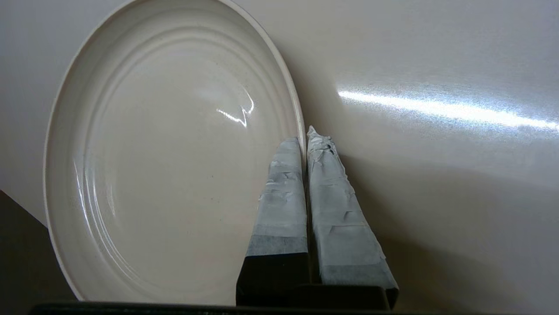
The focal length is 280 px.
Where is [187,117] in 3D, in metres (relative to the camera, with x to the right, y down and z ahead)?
(-0.069, -0.029, 0.202)

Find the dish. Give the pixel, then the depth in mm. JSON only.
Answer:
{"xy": [166, 166], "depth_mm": 210}

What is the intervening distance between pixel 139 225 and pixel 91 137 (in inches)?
3.37

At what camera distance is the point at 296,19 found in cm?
16.0

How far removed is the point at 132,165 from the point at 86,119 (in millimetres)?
57

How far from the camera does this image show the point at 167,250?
205 millimetres

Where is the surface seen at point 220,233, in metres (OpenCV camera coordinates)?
(-0.043, 0.053, 0.194)

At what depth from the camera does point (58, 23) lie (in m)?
0.272

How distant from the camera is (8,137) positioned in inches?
13.54

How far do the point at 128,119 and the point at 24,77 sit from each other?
0.211m

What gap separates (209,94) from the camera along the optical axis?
19.4 centimetres

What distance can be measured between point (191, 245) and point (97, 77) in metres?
0.150

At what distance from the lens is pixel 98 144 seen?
22.8cm

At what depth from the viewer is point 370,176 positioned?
144 millimetres

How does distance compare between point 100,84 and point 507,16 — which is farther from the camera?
point 100,84

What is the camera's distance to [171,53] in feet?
0.653

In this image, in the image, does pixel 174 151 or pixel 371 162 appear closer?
pixel 371 162

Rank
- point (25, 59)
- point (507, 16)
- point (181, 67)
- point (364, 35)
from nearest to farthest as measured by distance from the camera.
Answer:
1. point (507, 16)
2. point (364, 35)
3. point (181, 67)
4. point (25, 59)
